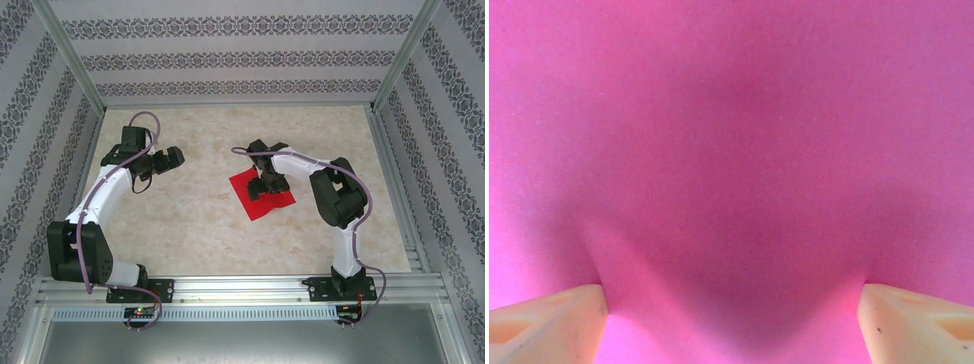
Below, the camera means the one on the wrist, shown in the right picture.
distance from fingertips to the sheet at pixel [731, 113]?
5.8 cm
